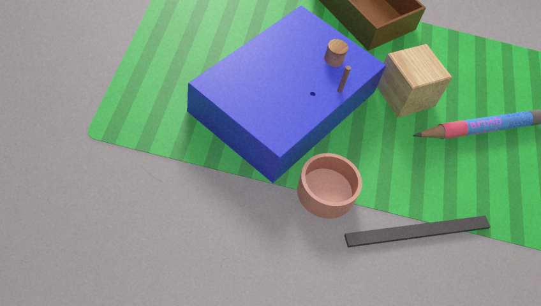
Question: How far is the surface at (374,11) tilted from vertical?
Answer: 90°.

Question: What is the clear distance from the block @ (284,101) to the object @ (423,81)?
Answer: 0.5 cm.

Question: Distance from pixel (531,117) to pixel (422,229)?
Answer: 17.4 cm.

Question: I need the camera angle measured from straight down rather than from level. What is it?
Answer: 35°.

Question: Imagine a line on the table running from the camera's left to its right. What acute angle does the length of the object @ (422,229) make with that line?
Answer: 12°.

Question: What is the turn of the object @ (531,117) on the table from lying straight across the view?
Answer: 15°.

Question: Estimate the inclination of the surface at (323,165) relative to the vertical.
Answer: 3°.

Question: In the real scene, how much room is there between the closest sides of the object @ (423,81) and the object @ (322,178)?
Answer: 8.9 cm.

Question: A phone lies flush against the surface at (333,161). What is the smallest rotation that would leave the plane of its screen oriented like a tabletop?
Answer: 89°.

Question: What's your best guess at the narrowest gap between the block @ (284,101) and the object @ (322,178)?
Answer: 1.2 cm.

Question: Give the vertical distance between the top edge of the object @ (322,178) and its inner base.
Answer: 1.8 cm.

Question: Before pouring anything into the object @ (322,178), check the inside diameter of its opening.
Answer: 4.4 cm.

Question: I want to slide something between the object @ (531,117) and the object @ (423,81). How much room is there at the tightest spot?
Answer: 2.3 cm.

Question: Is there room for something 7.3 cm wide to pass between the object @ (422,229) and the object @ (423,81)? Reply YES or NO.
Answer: YES.

